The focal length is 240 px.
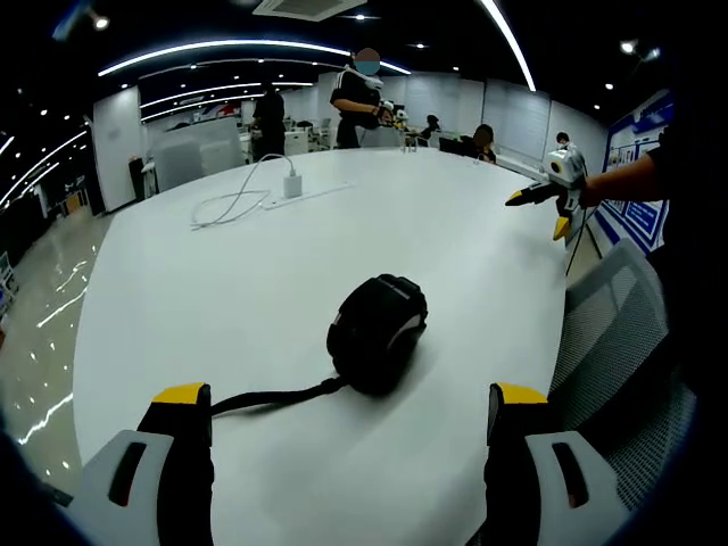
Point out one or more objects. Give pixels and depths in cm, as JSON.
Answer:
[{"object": "case", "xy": [379, 330], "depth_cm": 15.6}]

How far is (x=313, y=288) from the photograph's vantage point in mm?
304

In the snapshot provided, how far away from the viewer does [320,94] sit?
5280mm

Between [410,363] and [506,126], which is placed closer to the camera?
[410,363]

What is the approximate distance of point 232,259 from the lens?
1.139ft

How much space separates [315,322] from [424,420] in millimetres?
153

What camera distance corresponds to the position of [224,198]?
58.4 centimetres

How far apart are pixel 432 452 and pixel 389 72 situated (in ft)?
24.07

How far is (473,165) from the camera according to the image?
1322 mm

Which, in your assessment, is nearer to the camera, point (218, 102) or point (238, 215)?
point (238, 215)

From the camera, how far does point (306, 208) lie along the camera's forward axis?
1.695 ft

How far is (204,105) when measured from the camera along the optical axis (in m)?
4.16

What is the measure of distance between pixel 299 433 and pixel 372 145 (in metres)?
1.62

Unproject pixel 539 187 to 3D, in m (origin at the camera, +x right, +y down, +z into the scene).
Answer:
(0.353, -0.174, 0.343)

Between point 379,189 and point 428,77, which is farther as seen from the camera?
point 428,77

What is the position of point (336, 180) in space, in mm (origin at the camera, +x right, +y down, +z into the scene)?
(-68, -306, 718)

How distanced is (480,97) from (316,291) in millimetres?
6165

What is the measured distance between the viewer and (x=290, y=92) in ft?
16.95
